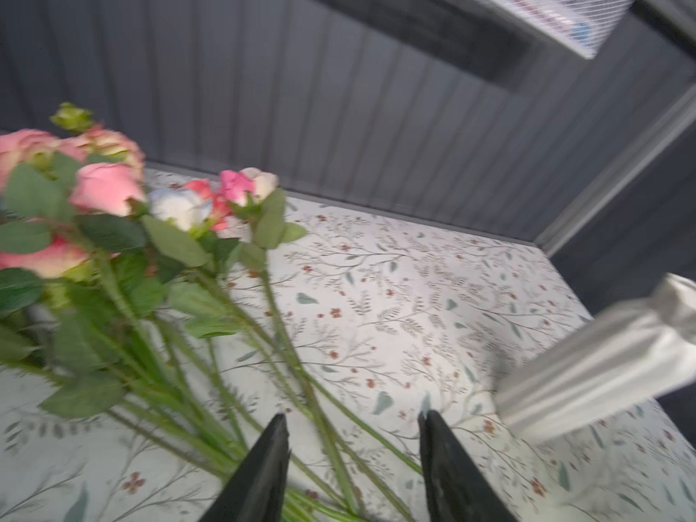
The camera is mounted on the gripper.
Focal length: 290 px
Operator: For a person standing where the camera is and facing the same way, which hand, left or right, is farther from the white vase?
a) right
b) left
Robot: b
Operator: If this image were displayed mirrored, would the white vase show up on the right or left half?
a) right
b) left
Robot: b
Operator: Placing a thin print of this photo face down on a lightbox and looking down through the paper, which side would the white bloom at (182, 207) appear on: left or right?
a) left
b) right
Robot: b
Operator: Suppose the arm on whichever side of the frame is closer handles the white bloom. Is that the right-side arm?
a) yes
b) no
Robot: b
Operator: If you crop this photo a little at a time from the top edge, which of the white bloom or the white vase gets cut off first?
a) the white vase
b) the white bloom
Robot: b
